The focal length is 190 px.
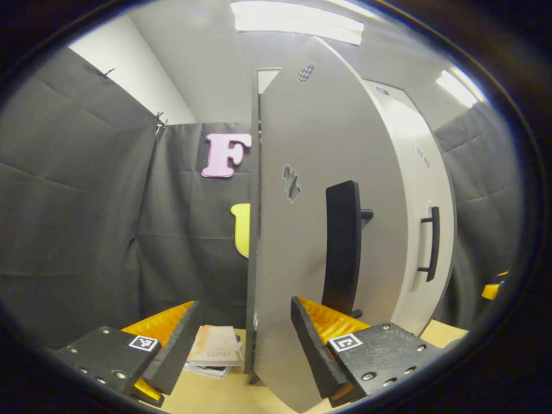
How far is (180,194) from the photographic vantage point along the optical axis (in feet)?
3.022

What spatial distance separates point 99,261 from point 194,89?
2675mm

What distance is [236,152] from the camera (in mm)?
1088

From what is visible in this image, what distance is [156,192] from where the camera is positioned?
0.879m

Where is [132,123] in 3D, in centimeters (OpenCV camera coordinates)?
(-81.3, -58.3, 73.0)

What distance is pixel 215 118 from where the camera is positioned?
2711 mm

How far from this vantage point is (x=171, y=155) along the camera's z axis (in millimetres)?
967

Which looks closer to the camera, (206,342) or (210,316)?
(206,342)

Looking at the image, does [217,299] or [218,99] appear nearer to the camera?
[217,299]

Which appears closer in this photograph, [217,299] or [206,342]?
[206,342]

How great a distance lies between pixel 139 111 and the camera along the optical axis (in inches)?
30.44

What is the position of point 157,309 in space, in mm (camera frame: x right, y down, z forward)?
(-621, 657, 705)

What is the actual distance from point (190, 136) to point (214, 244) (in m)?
0.809

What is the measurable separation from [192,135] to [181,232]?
72.0 cm

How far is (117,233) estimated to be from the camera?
63.1 centimetres

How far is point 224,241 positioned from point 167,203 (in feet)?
1.316

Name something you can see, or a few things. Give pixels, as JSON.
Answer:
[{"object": "dark handle", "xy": [342, 247]}]

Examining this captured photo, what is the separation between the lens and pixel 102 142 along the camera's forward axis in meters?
0.523
